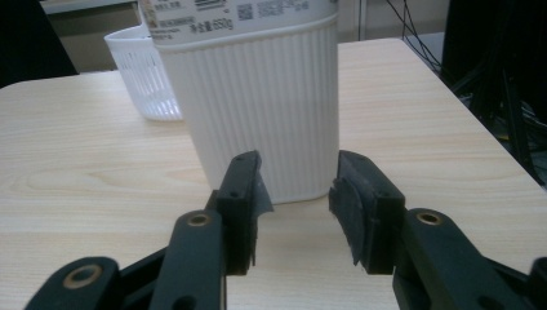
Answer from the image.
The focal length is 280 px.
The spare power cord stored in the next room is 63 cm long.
Query: i need the depth for point column 448, row 80
(Unit: inches)
Result: 50.5 in
Query: Of the two, point column 283, row 132 and point column 36, row 35, which is closest to the camera?
Result: point column 283, row 132
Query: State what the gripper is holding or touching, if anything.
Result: The gripper's jaws are open in front of a white ribbed container and don't appear to be holding anything.
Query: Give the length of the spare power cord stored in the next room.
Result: The spare power cord is 63 cm long.
Query: Estimate the distance that separates point column 448, row 80 and the ribbed bottle @ column 258, row 97. (Unit: inches)
Result: 56.0 in
Query: camera to point column 529, row 110 distance pls
(Unit: inches)
Result: 46.1 in
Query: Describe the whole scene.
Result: A large white ribbed container with a printed label stands on a light wood-grain table, with two black gripper jaws open in front of it. Behind it to the left is a white slotted plastic basket. Dark objects and some black cables are visible in the background.
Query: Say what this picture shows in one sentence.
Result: A black two-jawed gripper is positioned in front of a white ribbed container on a light wooden table, with a white plastic basket behind it.
